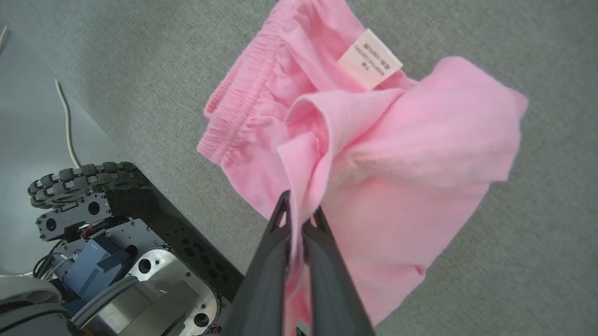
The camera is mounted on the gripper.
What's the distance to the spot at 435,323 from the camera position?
6.6 in
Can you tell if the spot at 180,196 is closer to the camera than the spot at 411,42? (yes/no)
no
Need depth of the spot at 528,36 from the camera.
6.1 in
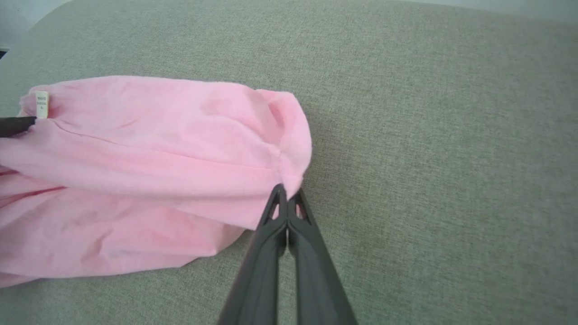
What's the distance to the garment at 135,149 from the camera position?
5.9 in
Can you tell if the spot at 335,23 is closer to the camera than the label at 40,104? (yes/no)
no
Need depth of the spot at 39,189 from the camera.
6.5 in
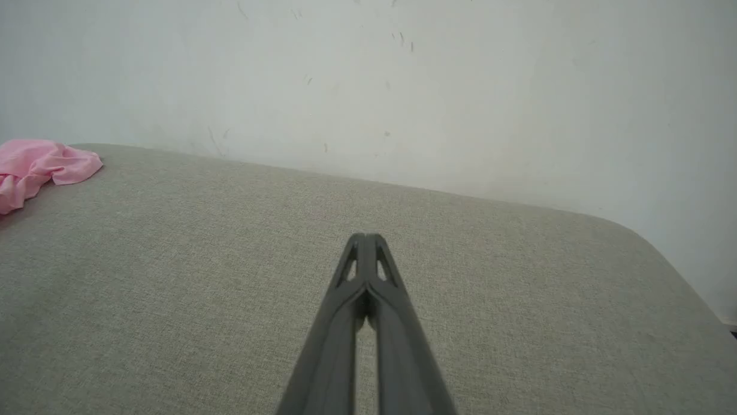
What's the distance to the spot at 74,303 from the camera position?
9.8 in
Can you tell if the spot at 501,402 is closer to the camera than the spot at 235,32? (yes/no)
yes
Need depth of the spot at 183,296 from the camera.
10.3 in
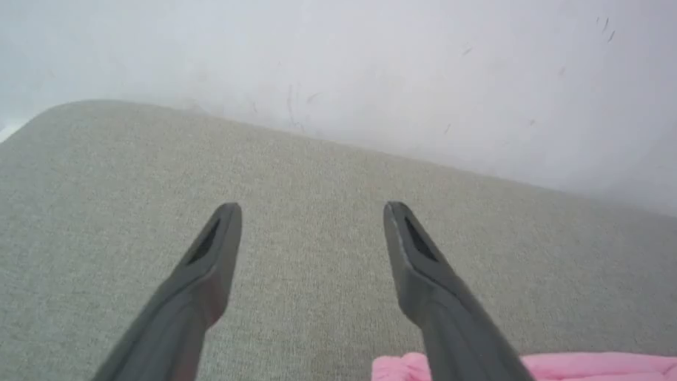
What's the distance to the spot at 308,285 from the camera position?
12.2 in
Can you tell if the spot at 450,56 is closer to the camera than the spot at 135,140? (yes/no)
no
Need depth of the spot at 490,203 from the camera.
18.0 in
